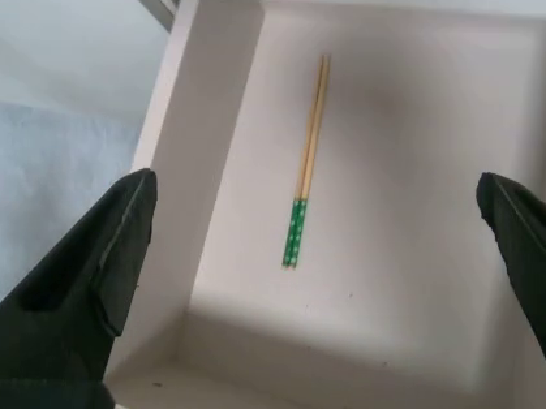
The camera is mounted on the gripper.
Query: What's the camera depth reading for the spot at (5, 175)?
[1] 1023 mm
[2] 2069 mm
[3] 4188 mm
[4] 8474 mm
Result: [1] 1023 mm
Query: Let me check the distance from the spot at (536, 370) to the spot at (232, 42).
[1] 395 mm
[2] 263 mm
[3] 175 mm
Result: [1] 395 mm
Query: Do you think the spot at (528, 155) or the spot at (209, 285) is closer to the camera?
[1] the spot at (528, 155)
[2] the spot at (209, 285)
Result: [1] the spot at (528, 155)
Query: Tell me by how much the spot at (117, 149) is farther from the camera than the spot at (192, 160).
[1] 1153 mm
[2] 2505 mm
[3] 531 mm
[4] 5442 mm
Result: [3] 531 mm
